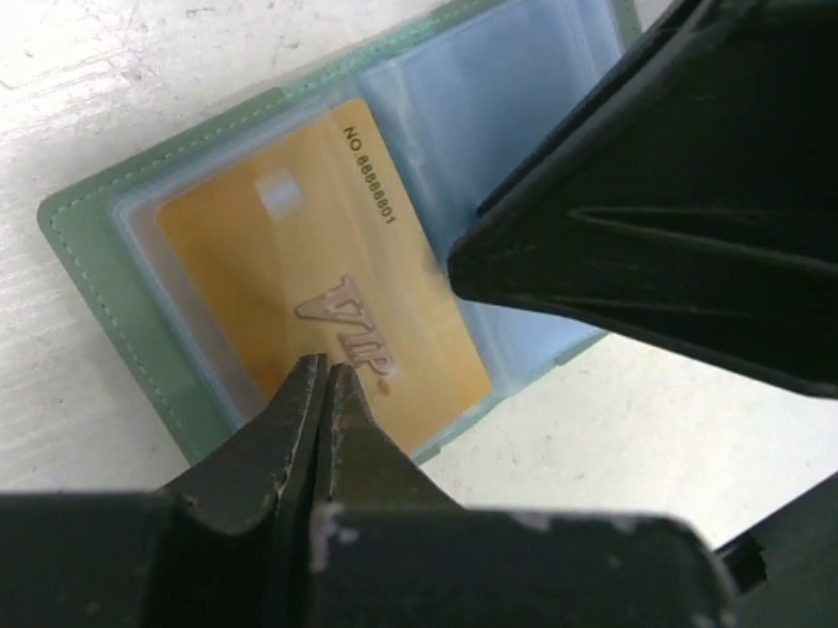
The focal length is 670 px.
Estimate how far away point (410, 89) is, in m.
0.160
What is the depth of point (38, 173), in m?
0.138
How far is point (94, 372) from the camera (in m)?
0.150
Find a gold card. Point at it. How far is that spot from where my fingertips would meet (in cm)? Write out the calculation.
Where the fingertips would meet: at (327, 376), depth ≈ 14.9 cm
Gold card: at (302, 248), depth ≈ 15.3 cm
Forward = object depth - fingertip depth = 15.3 - 14.9 = 0.4 cm
Right of the fingertips ≈ -0.6 cm
Down from the fingertips ≈ -2.9 cm
Total distance = √(forward² + right² + down²) = √(0.4² + (-0.6)² + (-2.9)²) = 3.0 cm
